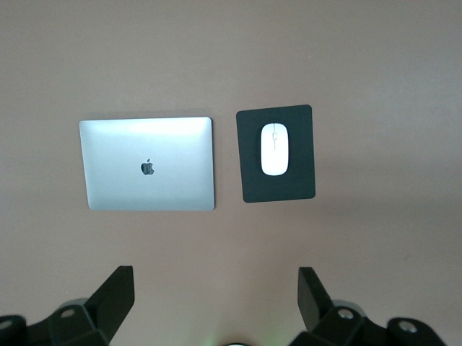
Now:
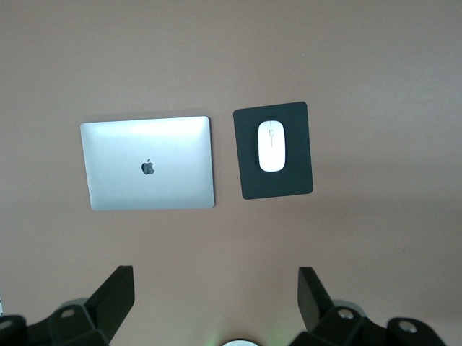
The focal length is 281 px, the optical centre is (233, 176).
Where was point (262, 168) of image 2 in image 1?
[264, 171]
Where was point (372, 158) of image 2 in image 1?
[377, 165]
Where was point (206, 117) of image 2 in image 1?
[208, 118]
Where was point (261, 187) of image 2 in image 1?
[263, 191]
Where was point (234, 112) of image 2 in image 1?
[238, 113]
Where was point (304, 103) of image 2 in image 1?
[309, 106]
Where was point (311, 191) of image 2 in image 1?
[313, 196]
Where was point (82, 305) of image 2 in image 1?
on the gripper
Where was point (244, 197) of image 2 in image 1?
[245, 201]
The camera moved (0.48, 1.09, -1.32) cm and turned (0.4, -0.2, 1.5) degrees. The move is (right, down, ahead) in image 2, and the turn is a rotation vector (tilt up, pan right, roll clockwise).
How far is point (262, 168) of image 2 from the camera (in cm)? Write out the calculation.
Match in image 1: (264, 171)
Lens distortion: small
Corrected for the turn = (264, 171) rotated by (-0.4, 0.2, -1.5) degrees = (265, 172)
Shift in y = 172 - 168 = 4 px, too small to triangulate
Depth by eye ≈ 62.4 cm
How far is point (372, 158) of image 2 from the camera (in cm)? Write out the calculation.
Match in image 1: (377, 165)
Lens distortion: small
Corrected for the turn = (377, 165) rotated by (-0.4, 0.2, -1.5) degrees = (378, 163)
Shift in x = 378 - 372 = 6 px, too small to triangulate
Depth by eye ≈ 62.9 cm
